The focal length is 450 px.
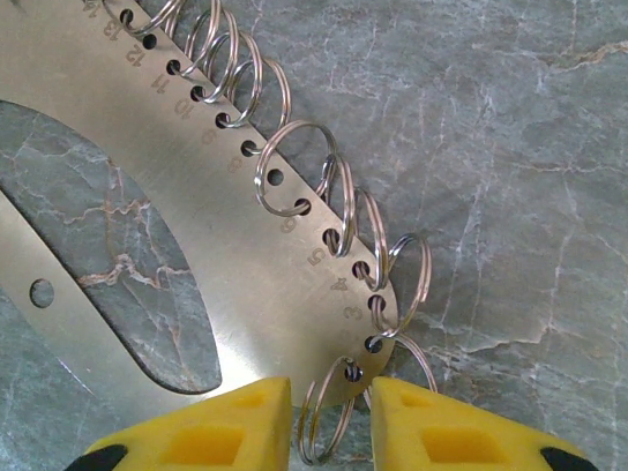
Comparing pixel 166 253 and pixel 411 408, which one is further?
pixel 166 253

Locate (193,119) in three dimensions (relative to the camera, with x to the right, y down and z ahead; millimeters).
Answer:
(-31, -30, 117)

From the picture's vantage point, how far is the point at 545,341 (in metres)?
0.097

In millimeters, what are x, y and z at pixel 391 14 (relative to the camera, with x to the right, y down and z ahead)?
(19, -53, 106)

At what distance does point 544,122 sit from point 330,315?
2.58 inches

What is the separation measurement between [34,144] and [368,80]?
0.312 ft

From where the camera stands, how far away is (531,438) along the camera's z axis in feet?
0.214

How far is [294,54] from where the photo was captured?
11.1cm

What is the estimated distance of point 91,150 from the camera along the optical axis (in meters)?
0.124

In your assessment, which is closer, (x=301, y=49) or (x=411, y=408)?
(x=411, y=408)

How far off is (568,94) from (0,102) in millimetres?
151

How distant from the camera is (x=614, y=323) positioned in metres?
0.094

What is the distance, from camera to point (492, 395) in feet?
0.328

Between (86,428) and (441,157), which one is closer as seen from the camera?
(441,157)

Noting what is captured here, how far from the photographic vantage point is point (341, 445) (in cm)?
10.7

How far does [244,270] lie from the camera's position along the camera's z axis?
112 mm

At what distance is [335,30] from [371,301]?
0.217 ft
